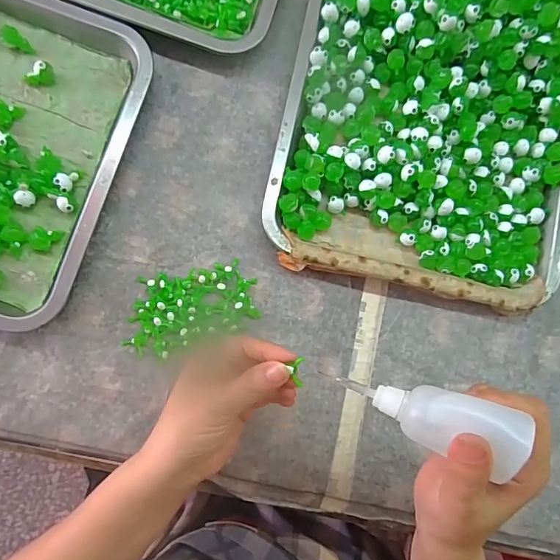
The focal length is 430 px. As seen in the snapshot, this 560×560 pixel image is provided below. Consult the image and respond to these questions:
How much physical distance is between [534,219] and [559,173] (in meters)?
0.043

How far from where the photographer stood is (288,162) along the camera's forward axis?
0.371 meters

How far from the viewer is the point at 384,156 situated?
0.365 meters

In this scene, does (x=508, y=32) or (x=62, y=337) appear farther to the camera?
(x=508, y=32)

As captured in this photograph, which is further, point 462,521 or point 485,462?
point 462,521

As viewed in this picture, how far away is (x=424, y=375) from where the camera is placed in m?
0.370

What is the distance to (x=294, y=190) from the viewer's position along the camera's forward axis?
37.2 cm

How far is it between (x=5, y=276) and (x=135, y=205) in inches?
4.55

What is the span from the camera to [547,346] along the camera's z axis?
38.5 cm

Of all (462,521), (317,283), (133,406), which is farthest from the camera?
(317,283)

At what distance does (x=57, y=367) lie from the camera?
1.118 feet

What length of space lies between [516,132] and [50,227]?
412mm

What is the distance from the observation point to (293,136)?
37.7 centimetres

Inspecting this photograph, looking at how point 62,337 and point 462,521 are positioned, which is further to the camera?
point 62,337

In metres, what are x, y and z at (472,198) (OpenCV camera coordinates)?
(0.168, -0.068, 0.390)

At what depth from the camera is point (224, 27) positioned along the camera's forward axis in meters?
0.392

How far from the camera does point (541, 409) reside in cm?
22.0

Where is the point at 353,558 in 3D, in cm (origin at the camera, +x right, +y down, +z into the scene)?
(7.4, 28.3, 41.2)

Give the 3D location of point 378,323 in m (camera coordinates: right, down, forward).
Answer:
(0.085, 0.040, 0.374)

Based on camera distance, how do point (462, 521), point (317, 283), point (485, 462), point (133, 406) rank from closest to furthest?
point (485, 462) < point (462, 521) < point (133, 406) < point (317, 283)

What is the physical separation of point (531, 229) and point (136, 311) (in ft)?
1.141

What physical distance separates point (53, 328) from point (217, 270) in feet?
0.454

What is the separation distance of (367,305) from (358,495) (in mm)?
161
